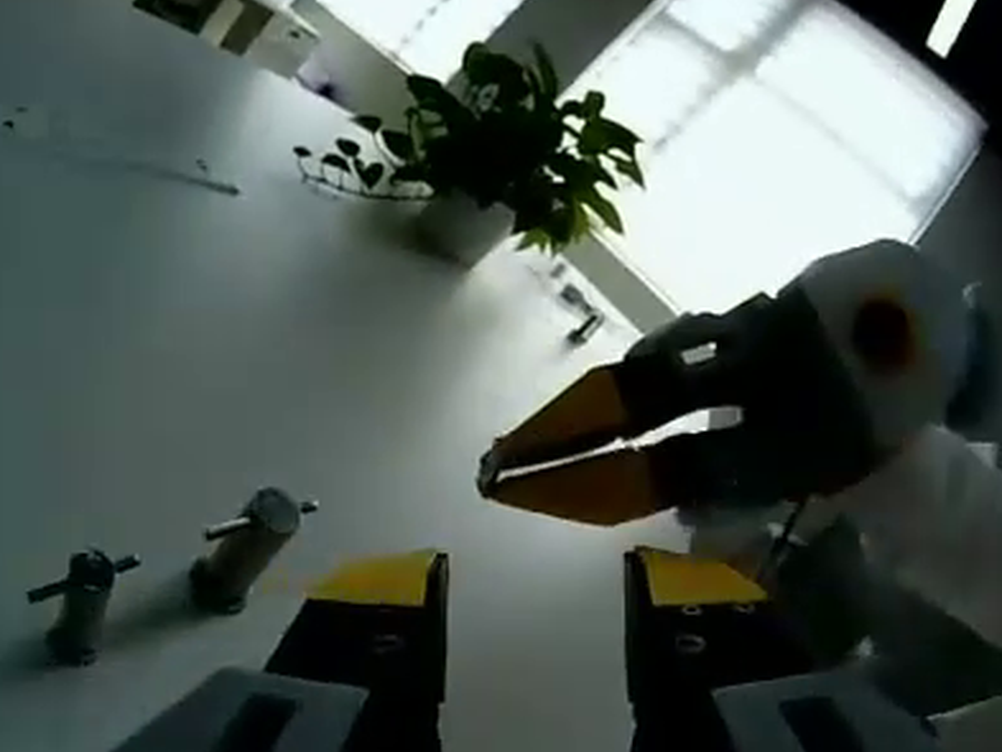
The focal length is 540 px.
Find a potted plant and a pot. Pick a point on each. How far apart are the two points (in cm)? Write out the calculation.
Potted plant: pixel (506, 156), depth ≈ 77.2 cm
Pot: pixel (460, 230), depth ≈ 82.0 cm
Offset in the image plane ≈ 12.7 cm
Depth offset = 82.0 - 77.2 = 4.8 cm
Total distance = √(offset in the image plane² + depth offset²) = √(12.7² + 4.8²) = 13.6 cm
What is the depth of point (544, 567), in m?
0.37
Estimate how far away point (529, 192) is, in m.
0.77
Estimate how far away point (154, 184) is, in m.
0.36
